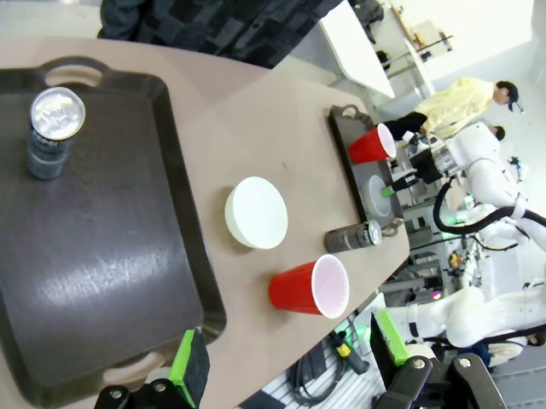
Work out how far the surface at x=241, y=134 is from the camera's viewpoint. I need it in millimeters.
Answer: around 549 millimeters
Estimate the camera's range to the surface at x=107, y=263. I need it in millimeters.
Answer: around 323 millimeters
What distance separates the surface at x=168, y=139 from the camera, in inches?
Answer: around 16.4 inches
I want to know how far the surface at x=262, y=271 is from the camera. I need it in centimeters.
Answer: around 50.4 centimeters
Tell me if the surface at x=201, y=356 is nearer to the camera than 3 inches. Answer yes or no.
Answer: no
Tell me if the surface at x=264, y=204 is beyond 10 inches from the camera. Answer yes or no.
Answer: yes
